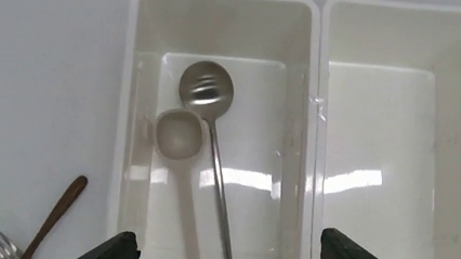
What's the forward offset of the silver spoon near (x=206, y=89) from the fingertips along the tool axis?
It's 0.227 metres.
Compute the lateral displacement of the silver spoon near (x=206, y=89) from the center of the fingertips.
0.027 metres left, approximately.
